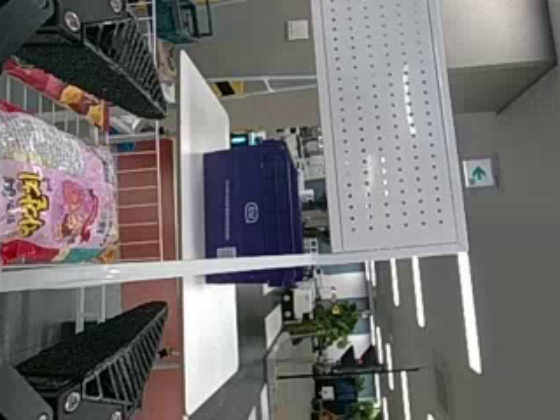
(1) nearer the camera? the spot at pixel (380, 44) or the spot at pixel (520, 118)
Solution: spot at pixel (380, 44)
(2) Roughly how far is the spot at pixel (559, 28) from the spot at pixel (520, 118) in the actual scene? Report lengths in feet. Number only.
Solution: 2.2
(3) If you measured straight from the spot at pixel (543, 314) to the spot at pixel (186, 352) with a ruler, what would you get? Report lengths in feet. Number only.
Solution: 8.1
